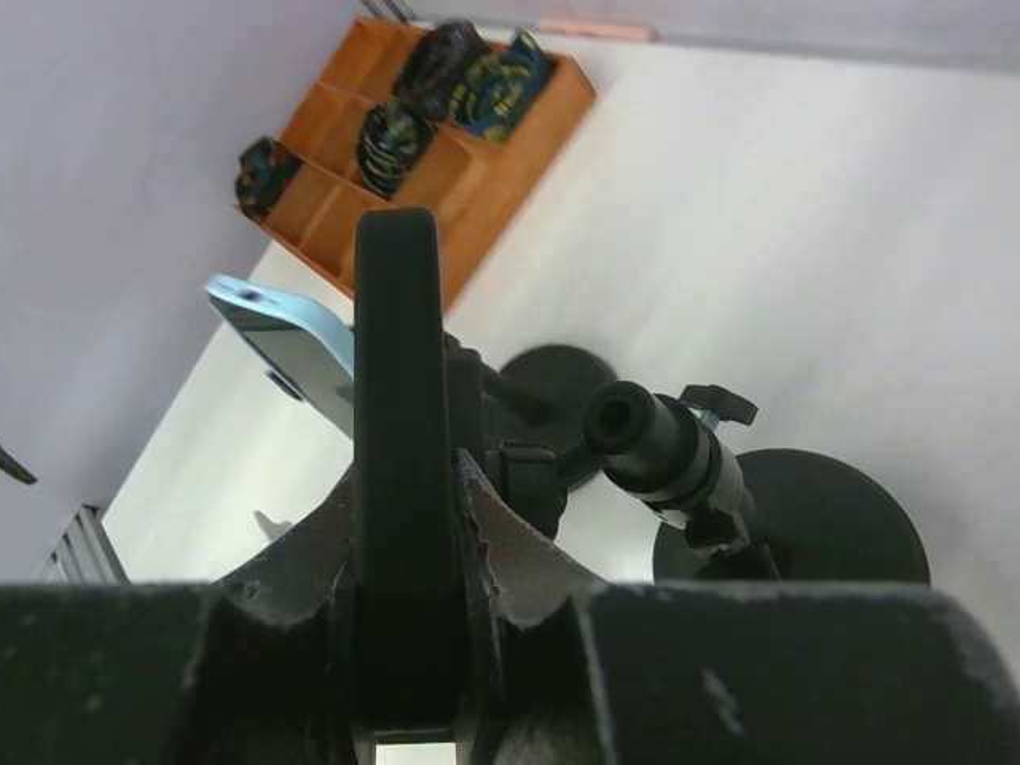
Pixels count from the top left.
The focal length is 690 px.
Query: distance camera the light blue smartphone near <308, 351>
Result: About 28.1 cm.
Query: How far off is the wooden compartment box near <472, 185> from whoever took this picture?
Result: About 62.3 cm.
